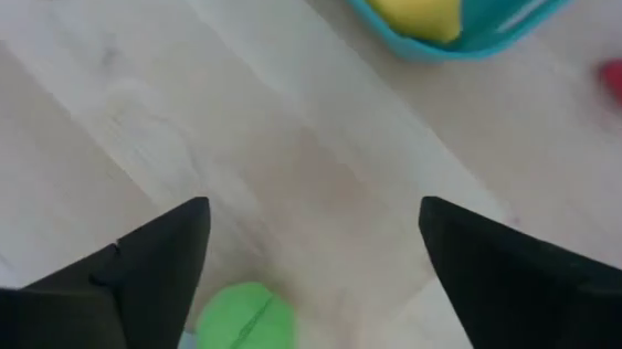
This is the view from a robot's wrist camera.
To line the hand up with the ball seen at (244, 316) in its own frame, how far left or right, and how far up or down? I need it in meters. Left by 0.03 m; down by 0.08 m.
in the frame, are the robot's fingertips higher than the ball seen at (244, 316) Yes.
